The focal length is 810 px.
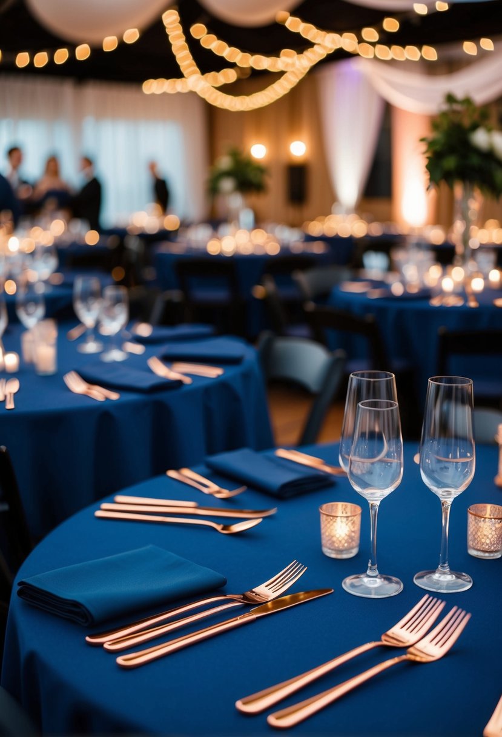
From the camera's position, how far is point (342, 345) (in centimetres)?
500

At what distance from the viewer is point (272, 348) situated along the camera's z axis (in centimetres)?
306

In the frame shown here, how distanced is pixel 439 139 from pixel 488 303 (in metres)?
0.99

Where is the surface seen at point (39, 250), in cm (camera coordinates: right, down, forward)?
(-123, -69, 473)

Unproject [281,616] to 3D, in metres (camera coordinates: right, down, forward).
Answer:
(0.04, 0.35, 1.14)

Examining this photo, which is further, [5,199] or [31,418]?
[5,199]

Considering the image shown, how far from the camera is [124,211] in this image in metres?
16.3

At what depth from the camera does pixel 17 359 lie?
288 cm

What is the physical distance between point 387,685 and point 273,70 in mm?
11473

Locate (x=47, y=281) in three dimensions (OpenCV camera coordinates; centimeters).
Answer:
(-127, -54, 508)

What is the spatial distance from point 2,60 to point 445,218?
25.7ft

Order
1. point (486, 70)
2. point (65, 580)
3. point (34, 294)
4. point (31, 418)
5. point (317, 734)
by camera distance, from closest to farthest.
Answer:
point (317, 734) → point (65, 580) → point (31, 418) → point (34, 294) → point (486, 70)

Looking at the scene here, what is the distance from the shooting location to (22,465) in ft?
7.57

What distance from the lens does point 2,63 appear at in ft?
45.0

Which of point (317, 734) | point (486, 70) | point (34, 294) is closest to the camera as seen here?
point (317, 734)

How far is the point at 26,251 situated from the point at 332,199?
372 inches

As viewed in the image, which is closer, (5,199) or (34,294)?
(34,294)

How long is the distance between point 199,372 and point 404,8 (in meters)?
4.64

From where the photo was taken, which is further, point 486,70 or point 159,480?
point 486,70

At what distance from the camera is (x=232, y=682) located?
97 cm

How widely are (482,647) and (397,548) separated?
12.4 inches

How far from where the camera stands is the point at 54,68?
14.3 metres

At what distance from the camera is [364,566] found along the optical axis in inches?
50.7
